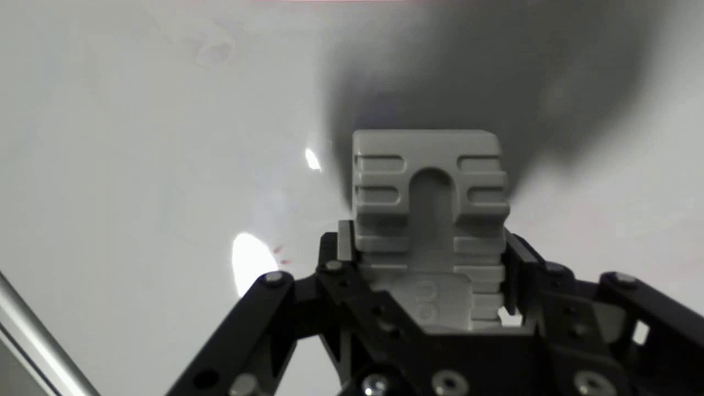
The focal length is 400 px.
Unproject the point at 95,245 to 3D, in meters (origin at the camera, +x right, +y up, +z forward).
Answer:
(-0.139, -0.026, 0.218)

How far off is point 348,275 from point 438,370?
4.9 cm

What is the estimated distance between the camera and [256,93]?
7.14 inches

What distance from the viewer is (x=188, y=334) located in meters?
0.236

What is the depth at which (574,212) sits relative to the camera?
0.625 ft

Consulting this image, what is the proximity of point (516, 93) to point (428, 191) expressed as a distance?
0.065 metres

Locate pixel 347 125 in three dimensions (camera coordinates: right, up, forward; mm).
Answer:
(-2, 33, 183)

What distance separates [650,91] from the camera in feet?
0.548

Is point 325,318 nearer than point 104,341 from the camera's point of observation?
Yes

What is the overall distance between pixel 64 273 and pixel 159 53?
0.459ft

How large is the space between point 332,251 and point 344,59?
0.085 metres

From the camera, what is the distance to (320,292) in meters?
0.124

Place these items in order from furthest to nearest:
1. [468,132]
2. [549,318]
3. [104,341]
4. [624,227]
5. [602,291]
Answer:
[104,341], [624,227], [468,132], [602,291], [549,318]

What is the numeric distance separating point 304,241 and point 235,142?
0.060 metres

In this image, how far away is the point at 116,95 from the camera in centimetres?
18.6

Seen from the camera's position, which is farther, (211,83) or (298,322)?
(211,83)

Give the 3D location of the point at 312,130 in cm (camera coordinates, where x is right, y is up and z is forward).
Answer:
(-1.8, 3.1, 18.6)

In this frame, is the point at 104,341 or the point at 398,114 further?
the point at 104,341

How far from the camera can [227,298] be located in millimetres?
224

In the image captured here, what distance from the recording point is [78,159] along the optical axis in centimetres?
20.0

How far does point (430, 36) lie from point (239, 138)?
9.7 centimetres

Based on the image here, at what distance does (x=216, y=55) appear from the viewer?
0.177m

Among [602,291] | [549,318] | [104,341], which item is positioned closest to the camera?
[549,318]
